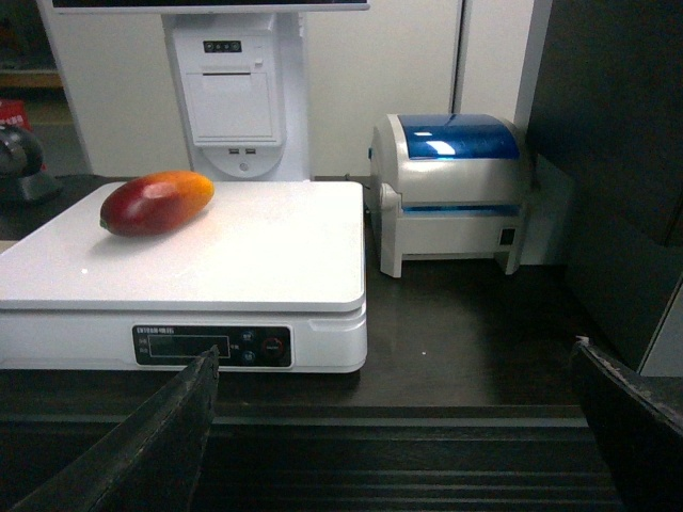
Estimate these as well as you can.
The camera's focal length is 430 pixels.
[request] What's the distance between the gripper's fingertips and the mango at (156,202)? Measure in meters. Use a full sentence.
[reply] The mango at (156,202) lies roughly 0.376 m from the fingertips.
